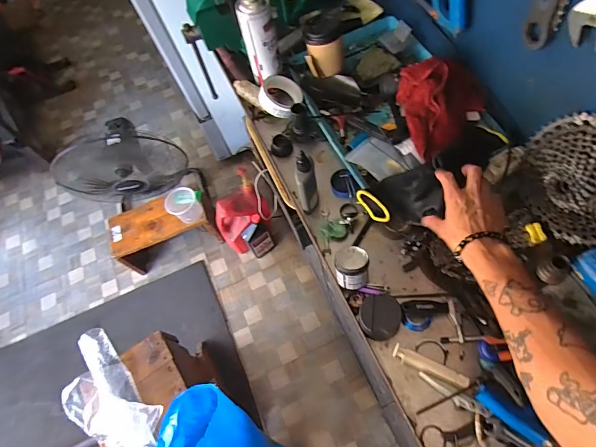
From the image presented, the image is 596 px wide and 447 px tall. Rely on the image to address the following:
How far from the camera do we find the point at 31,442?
152.9cm

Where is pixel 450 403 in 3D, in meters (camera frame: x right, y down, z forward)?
(0.219, 0.256, 0.513)

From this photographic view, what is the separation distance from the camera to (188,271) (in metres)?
1.718

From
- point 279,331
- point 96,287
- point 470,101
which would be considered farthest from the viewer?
point 96,287

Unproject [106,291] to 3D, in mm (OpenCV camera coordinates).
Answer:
(-858, 305, 1714)

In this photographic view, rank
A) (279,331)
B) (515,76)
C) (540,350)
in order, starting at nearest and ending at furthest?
(540,350) < (515,76) < (279,331)

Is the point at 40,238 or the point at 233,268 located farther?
the point at 40,238

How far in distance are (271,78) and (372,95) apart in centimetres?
22.2

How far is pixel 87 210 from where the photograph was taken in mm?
1967

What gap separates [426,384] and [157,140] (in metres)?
1.556

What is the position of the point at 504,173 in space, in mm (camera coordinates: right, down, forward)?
(363, -87, 625)

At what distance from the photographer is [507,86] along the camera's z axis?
0.630 meters

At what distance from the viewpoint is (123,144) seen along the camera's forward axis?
1.578 m

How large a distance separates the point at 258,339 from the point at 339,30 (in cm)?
118.2

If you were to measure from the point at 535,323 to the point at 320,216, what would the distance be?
39.7 cm

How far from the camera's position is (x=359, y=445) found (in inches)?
49.33

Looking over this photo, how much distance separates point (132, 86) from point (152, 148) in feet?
2.827

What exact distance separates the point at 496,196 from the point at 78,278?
1844mm

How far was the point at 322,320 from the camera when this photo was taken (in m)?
1.511

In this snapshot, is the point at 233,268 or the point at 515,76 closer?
the point at 515,76

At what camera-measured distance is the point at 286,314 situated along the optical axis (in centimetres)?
154.4

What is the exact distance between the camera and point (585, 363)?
1.024 feet

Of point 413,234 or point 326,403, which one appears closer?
point 413,234
